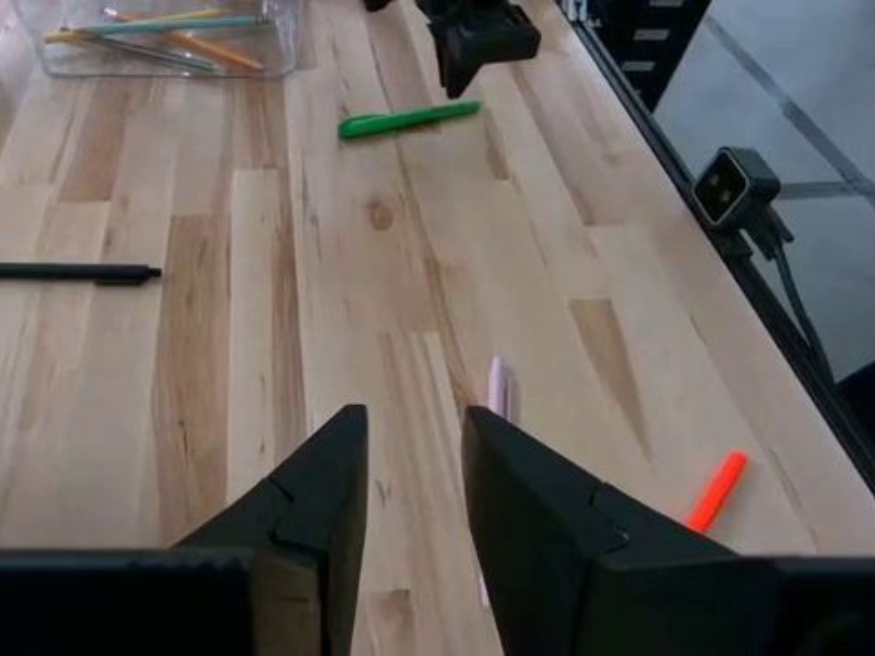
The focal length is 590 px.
If something is placed just left of the green pen near (360, 126) in the picture, is it on the side of the green pen near (360, 126) that faces the black pen near (104, 274)?
yes

Measuring x from the photo's centre, increasing to the right, is the black pen near (104, 274)'s horizontal error negative or positive?
negative

